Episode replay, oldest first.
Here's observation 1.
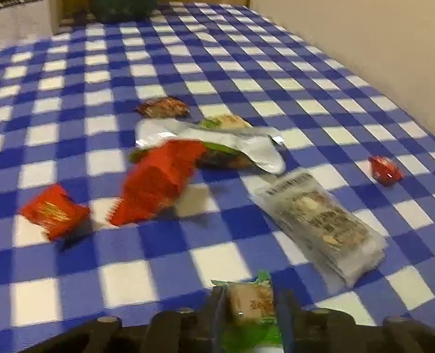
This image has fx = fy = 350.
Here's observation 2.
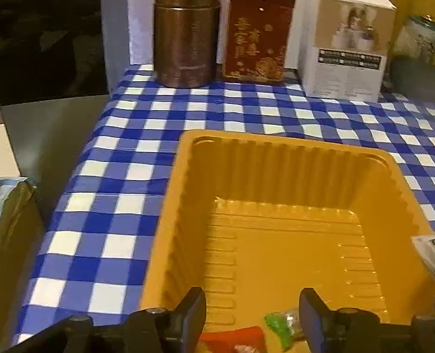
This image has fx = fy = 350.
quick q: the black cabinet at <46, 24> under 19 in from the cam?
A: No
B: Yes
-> A
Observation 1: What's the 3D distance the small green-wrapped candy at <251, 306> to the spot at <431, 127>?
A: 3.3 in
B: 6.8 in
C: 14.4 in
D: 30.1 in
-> C
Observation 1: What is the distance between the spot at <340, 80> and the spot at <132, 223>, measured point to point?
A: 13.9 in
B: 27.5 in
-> A
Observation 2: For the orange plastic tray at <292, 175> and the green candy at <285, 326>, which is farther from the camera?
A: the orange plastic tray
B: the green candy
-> A
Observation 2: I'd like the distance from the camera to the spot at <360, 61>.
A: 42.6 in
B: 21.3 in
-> B
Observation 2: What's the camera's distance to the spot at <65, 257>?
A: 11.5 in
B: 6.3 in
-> A
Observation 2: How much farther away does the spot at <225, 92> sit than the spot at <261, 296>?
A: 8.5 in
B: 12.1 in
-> B
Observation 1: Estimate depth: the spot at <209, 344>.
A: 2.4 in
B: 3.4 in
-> B
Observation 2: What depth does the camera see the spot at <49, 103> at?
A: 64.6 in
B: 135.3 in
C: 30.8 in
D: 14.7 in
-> C
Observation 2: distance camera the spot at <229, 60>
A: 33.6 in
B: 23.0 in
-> B
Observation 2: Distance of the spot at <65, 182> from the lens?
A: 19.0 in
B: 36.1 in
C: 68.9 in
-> B
